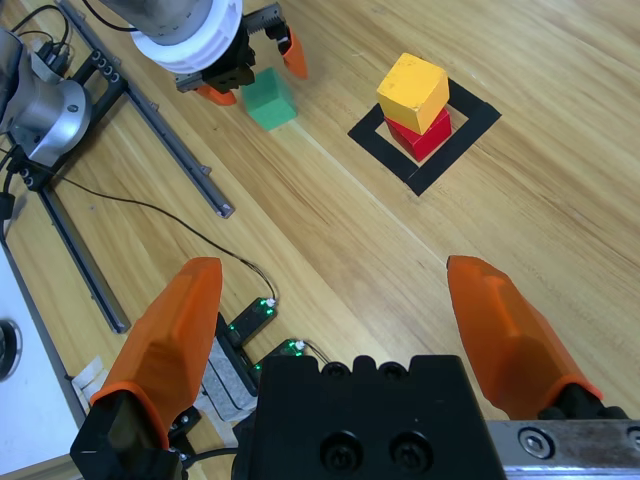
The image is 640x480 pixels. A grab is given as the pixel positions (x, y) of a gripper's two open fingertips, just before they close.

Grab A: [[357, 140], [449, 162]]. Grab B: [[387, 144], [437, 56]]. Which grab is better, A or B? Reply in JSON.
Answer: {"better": "B", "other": "misses"}

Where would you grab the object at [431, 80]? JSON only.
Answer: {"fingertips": [[369, 91], [462, 120]]}

